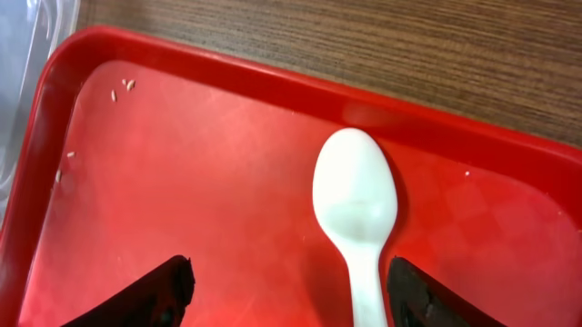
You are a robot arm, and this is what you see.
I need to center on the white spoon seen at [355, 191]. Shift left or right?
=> right
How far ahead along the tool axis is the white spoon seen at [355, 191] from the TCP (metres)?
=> 0.034
